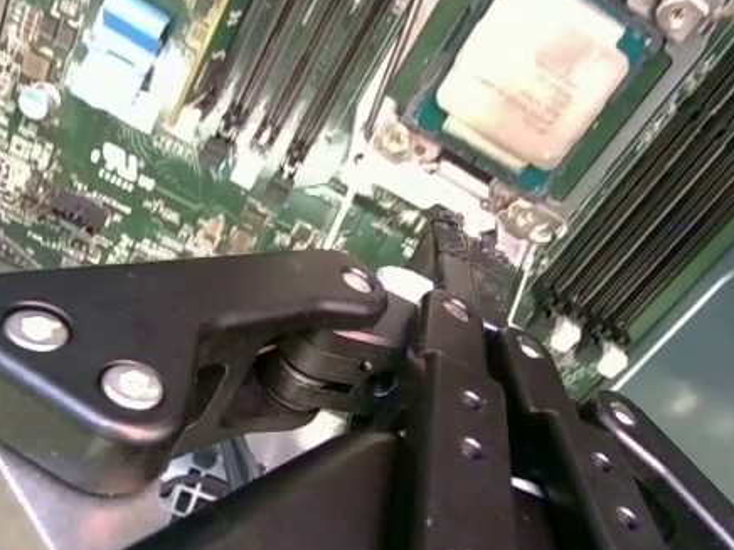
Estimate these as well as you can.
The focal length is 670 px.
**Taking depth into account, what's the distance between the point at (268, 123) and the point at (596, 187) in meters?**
0.102m.

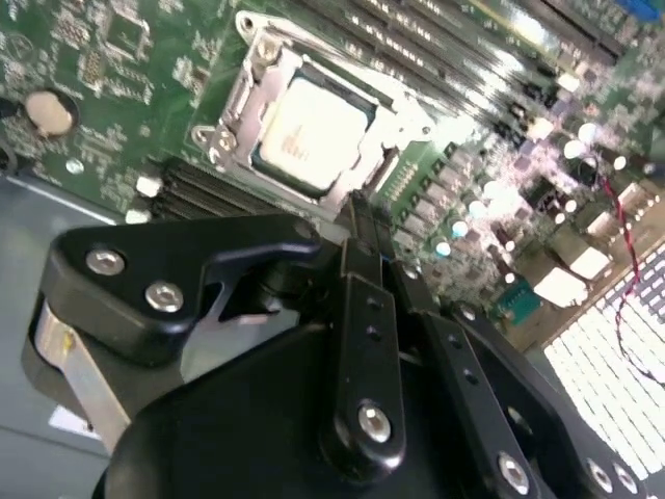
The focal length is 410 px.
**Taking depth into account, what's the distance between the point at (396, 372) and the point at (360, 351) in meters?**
0.008m.

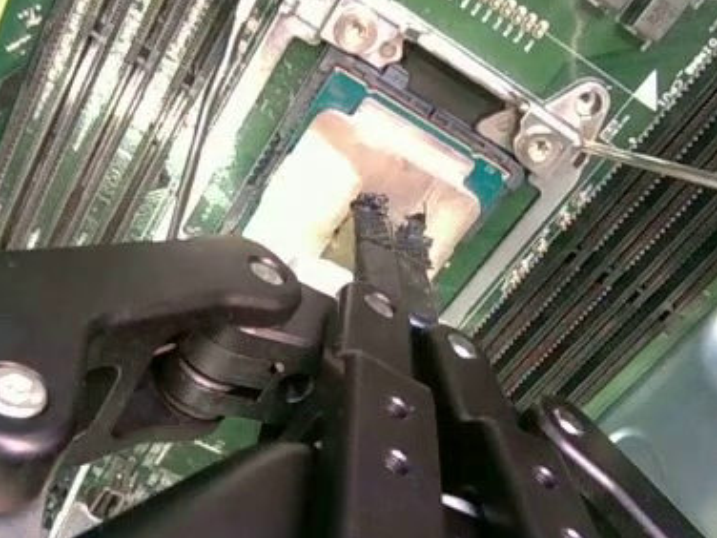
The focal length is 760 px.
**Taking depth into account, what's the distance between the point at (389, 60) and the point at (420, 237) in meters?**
0.037m.

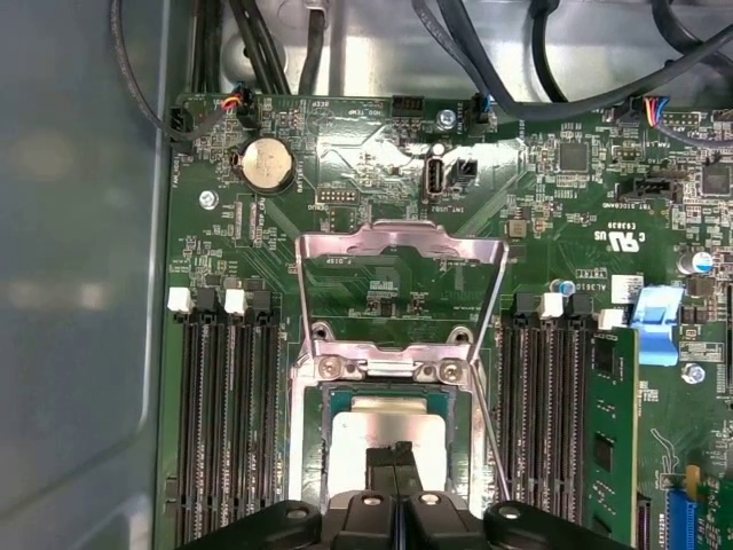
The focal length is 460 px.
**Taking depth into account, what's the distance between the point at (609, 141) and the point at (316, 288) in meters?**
0.132m.

